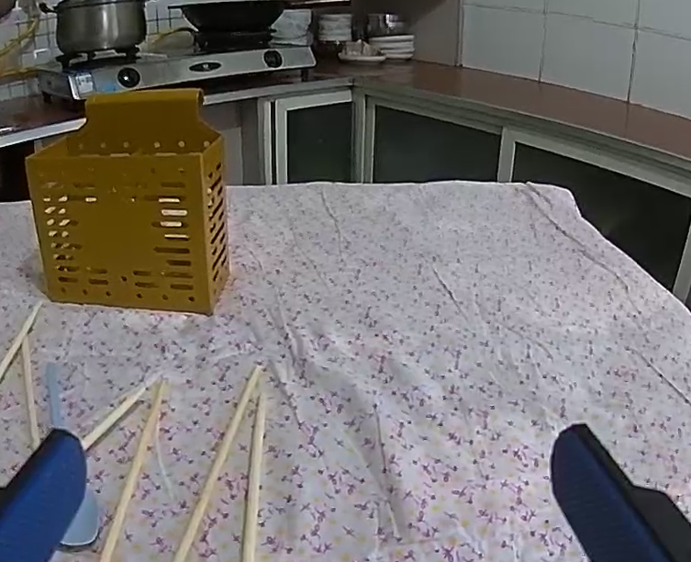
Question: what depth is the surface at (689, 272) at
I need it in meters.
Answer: 0.995

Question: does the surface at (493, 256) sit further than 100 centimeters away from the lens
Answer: No

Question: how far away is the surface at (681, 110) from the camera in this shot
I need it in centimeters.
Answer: 139.4

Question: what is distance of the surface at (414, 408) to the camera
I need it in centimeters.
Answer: 35.3

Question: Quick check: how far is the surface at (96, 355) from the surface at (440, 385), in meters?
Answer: 0.246

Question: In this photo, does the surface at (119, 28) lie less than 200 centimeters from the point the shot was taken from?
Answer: Yes

